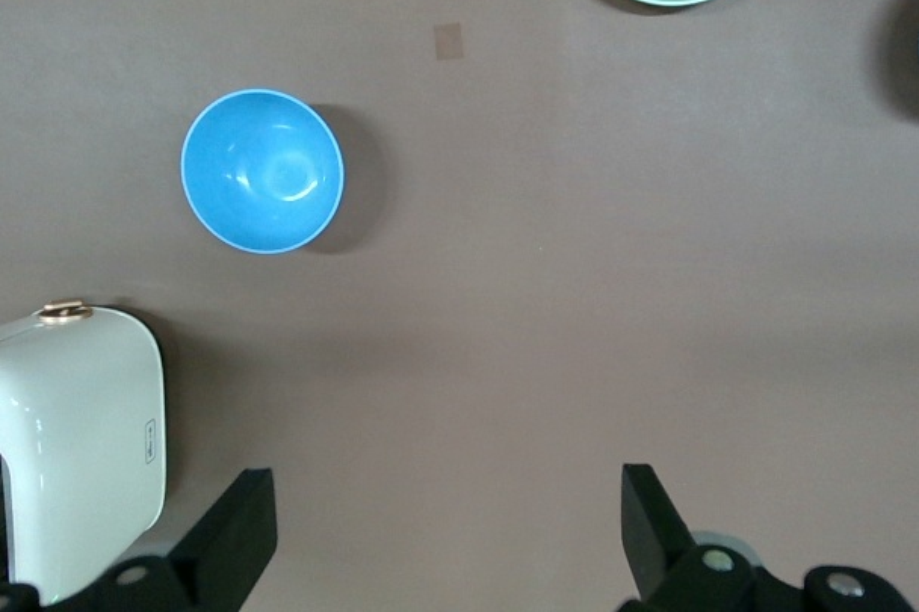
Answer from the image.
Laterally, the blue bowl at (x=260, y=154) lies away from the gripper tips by 19.3 cm left.
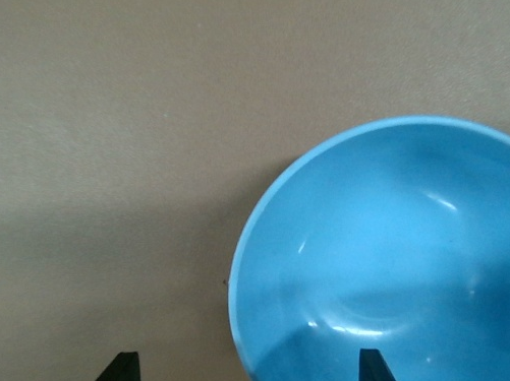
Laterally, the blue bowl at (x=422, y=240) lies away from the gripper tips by 7.9 cm right.
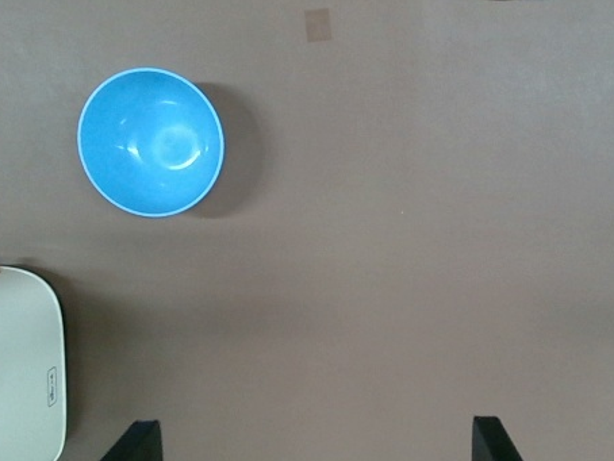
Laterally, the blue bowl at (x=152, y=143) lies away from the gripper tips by 19.0 cm left.
